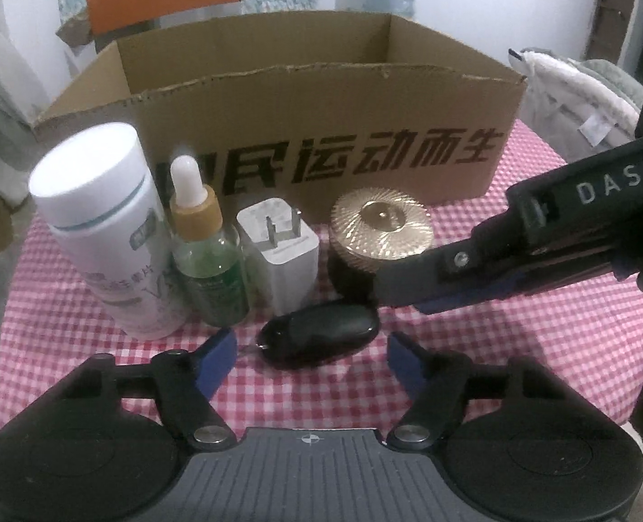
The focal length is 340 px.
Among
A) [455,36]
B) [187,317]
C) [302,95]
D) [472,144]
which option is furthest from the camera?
[455,36]

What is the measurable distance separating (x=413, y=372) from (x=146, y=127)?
0.155m

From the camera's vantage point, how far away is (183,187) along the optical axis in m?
0.116

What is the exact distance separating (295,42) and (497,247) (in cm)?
32.2

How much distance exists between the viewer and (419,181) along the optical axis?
0.225 m

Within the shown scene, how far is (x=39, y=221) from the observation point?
0.739ft

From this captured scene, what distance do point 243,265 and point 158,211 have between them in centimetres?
4.7

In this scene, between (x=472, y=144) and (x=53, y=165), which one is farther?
(x=472, y=144)

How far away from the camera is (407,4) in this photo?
1.225m

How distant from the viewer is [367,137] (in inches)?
7.25

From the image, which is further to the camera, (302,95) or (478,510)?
(302,95)

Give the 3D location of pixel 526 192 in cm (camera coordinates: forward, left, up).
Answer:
(7.4, -5.3, 1.7)

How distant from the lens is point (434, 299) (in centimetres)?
11.7

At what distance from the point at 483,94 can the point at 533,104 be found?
1.894 ft

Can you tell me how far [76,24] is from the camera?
0.547 meters

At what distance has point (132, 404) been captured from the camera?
0.145 metres

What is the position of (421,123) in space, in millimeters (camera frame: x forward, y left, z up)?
(186, -60, 82)
